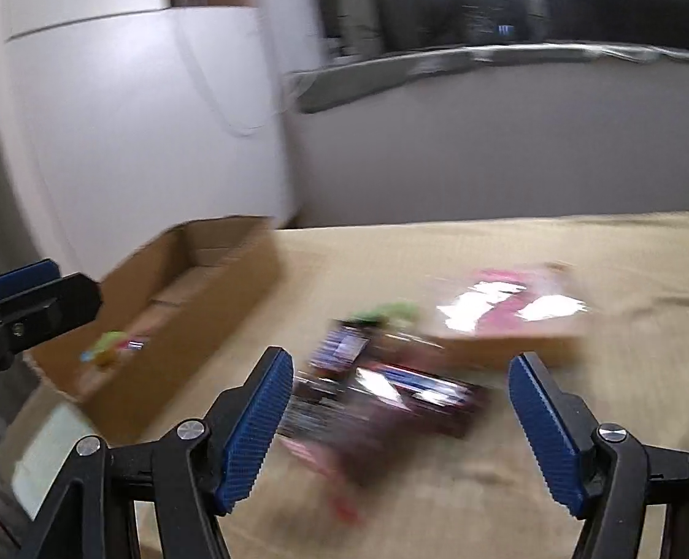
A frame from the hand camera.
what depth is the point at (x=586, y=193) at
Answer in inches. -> Approx. 27.6 inches
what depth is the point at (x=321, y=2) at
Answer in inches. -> Approx. 42.6 inches
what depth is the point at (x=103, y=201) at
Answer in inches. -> Approx. 17.2 inches
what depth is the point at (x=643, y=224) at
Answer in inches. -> Approx. 11.9 inches
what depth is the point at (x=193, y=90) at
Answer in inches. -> Approx. 22.6 inches
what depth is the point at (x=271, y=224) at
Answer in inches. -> Approx. 14.1 inches
